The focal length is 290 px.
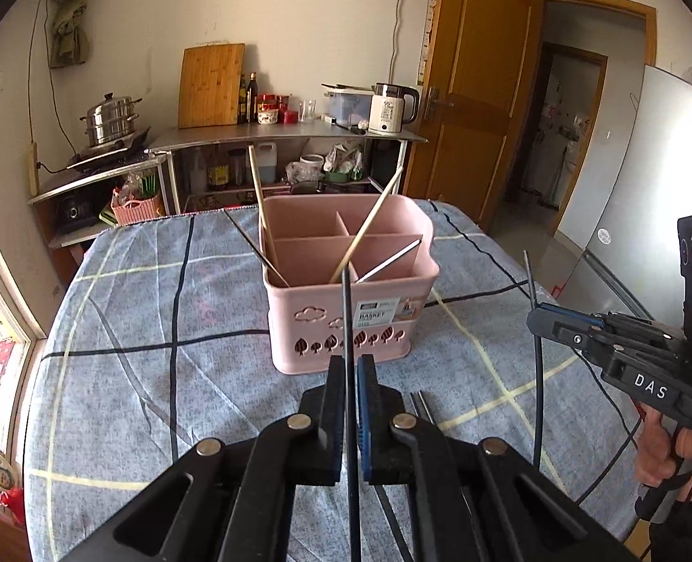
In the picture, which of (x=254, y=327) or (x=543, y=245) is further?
(x=543, y=245)

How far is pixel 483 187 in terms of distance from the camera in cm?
167.7

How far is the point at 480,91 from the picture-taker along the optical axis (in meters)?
1.218

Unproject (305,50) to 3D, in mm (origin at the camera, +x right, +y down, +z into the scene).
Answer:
(-210, -1196, 1155)

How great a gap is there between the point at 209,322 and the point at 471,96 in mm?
1608

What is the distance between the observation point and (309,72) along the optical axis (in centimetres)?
124.7

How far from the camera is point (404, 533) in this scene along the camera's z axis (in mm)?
162

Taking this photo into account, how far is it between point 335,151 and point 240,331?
1.301 metres

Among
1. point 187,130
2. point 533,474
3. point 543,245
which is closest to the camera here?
point 533,474

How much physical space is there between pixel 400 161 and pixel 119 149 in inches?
48.14

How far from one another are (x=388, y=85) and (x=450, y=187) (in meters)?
0.755

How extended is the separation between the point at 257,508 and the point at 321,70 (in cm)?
168.0

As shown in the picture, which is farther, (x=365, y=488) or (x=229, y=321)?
(x=229, y=321)

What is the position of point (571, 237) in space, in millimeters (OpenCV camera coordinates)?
(2201, -448, 2222)

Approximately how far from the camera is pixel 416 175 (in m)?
1.466

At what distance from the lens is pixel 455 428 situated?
23.9cm

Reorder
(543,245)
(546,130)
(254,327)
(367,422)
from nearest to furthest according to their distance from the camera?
(367,422) → (254,327) → (543,245) → (546,130)

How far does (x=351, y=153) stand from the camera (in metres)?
1.495

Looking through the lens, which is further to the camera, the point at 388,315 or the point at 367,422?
the point at 388,315

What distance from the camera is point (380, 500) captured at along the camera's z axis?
186 mm

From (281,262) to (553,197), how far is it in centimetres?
433.8

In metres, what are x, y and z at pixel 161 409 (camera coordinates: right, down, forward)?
(-0.175, 0.120, 0.217)

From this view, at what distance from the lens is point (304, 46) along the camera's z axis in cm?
113.8
